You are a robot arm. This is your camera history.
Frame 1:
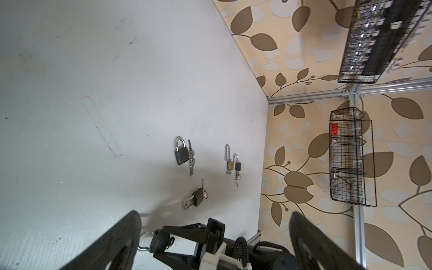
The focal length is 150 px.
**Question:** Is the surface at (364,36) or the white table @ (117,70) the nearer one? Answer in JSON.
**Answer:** {"estimate": "white table @ (117,70)"}

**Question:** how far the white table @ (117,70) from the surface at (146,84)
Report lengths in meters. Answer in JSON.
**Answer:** {"estimate_m": 0.048}

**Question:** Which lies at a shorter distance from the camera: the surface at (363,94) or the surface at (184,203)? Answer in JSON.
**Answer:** {"estimate": "surface at (184,203)"}

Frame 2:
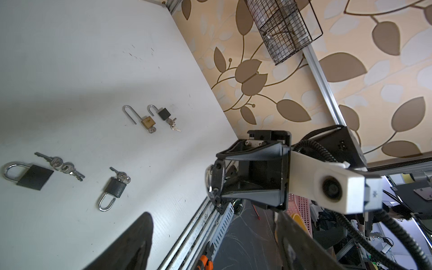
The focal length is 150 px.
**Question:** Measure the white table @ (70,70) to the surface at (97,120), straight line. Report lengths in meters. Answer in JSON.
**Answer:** {"estimate_m": 0.120}

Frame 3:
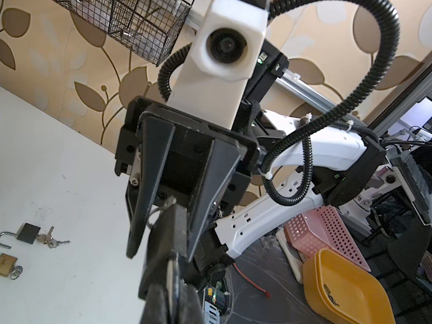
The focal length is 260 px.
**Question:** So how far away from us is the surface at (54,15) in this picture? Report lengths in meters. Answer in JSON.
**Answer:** {"estimate_m": 0.622}

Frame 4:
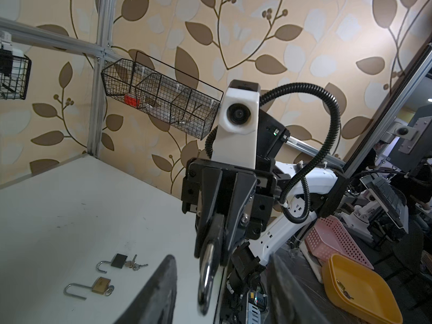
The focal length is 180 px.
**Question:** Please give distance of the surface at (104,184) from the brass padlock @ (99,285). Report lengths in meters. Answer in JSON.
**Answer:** {"estimate_m": 0.375}

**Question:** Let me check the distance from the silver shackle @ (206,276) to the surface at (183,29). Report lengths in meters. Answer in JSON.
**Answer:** {"estimate_m": 0.752}

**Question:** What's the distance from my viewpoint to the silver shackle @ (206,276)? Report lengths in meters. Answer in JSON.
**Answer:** {"estimate_m": 0.094}

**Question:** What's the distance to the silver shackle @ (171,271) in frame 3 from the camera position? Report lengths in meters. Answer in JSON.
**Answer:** {"estimate_m": 0.093}

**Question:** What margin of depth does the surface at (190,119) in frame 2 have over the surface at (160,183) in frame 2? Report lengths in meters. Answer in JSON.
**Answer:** {"estimate_m": 0.166}

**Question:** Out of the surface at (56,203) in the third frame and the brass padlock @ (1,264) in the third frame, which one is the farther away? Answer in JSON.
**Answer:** {"estimate": "surface at (56,203) in the third frame"}

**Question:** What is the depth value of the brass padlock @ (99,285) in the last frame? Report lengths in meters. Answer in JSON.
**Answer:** {"estimate_m": 0.435}

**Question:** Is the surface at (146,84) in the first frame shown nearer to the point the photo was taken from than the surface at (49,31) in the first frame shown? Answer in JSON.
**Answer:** {"estimate": false}

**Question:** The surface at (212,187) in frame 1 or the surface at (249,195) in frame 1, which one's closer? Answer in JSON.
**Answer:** {"estimate": "surface at (212,187) in frame 1"}

